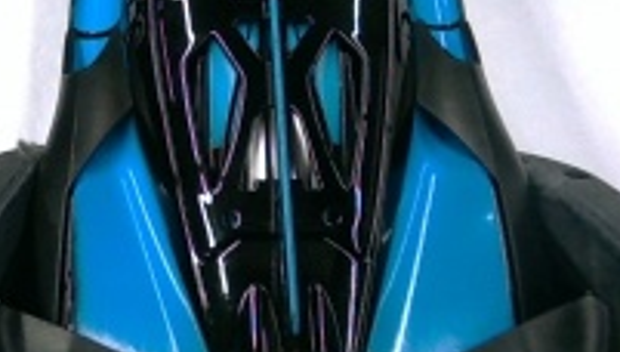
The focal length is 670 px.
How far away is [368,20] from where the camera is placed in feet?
0.277

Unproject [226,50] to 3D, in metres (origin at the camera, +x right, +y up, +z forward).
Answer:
(-0.010, 0.015, 0.080)

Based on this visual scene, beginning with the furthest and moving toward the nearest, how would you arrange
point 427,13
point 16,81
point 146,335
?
1. point 16,81
2. point 427,13
3. point 146,335

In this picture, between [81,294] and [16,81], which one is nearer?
[81,294]

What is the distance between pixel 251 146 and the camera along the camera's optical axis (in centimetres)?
7.6

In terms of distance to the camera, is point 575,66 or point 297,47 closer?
point 297,47

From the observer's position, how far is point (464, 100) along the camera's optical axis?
8.4 centimetres

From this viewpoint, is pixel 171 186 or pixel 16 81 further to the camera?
pixel 16 81

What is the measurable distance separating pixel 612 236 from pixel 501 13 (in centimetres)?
6.8

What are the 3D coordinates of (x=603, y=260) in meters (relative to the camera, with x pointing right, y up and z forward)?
(0.030, -0.009, 0.076)

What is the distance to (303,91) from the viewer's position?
0.079m

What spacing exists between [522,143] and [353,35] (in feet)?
0.162

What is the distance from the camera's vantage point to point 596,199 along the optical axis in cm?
8.3

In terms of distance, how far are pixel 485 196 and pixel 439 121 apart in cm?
1.0

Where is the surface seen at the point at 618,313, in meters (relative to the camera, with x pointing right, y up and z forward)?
(0.031, -0.014, 0.074)

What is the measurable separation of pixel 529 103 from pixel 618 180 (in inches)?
0.74

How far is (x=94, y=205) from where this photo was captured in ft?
0.242

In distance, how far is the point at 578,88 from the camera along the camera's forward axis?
0.126 meters

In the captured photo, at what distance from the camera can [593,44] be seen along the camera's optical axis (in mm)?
131

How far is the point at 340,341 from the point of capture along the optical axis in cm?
7.0

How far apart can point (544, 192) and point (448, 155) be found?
1.4 centimetres

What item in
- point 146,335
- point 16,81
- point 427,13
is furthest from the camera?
point 16,81

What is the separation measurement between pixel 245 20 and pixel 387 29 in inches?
0.69
